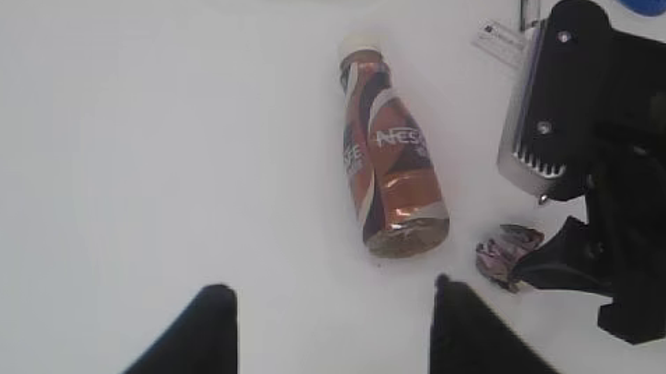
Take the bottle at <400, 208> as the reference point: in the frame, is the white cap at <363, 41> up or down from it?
up

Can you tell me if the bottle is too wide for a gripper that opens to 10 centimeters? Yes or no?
no

